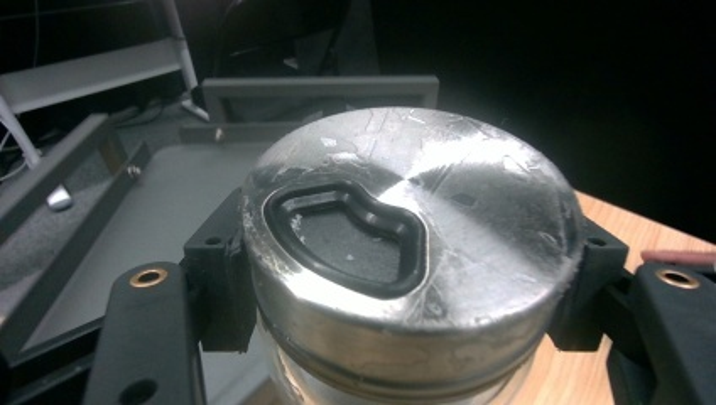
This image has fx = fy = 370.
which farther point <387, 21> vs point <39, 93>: point <39, 93>
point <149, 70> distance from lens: 1.69 m
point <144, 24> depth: 1.64 m
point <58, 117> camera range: 1.71 m
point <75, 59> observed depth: 1.51 m
